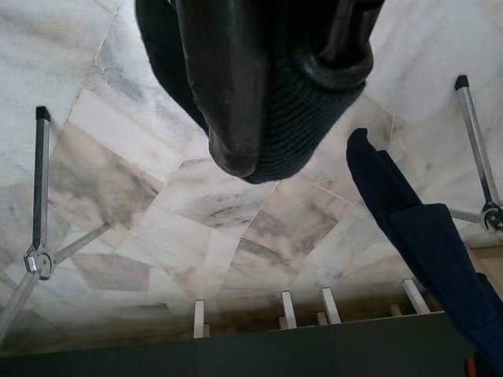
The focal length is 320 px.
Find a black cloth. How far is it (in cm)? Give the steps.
Pixel: (421, 231)
Edges: (409, 266), (457, 233)
Apparent span = √((457 - 409)² + (266 - 233)²) = 58 px
Actual span ≈ 7.8 cm
Depth = focal length · actual span / apparent span = 320 · 7.8 / 58 = 43.0 cm
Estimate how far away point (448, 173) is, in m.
1.019
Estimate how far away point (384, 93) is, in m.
0.816
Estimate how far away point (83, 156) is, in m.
0.852
